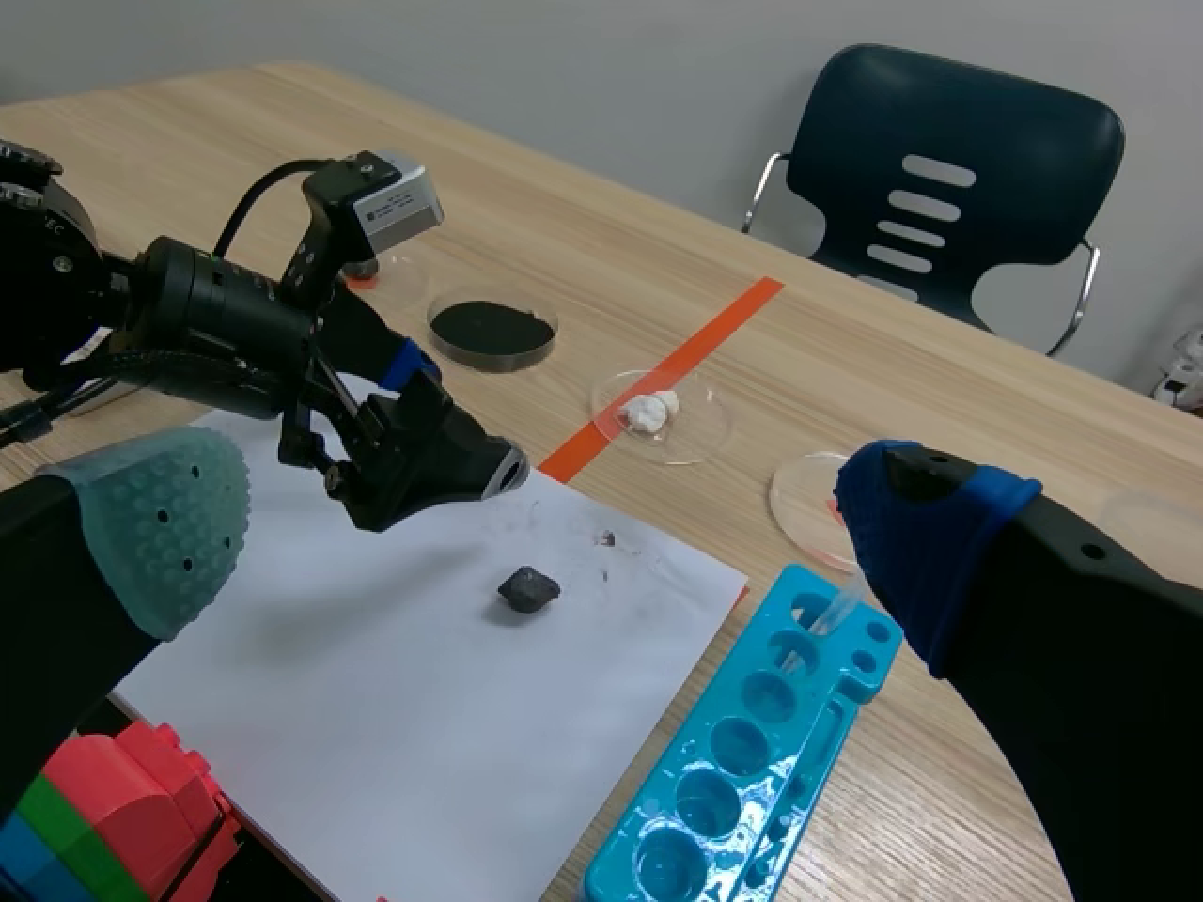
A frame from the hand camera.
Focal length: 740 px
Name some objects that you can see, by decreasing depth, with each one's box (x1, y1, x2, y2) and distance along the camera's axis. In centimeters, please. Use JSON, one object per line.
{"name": "dark blue chair", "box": [742, 45, 1124, 353], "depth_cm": 98.6}
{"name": "clear petri dish", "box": [342, 250, 430, 308], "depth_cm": 54.7}
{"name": "clear petri dish", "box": [427, 284, 558, 372], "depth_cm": 51.3}
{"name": "clear petri dish", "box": [590, 370, 733, 464], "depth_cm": 47.4}
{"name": "white powder chunk", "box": [620, 395, 669, 434], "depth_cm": 45.2}
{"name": "clear petri dish", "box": [769, 451, 857, 573], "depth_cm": 44.0}
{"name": "orange tape strip", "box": [539, 278, 784, 483], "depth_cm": 43.6}
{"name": "black rock", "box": [498, 566, 560, 614], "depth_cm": 33.7}
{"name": "white paper sheet", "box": [118, 413, 746, 902], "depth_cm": 30.7}
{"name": "blue plastic tube rack", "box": [583, 566, 902, 902], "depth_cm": 24.2}
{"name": "red plastic block", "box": [43, 722, 239, 902], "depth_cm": 21.1}

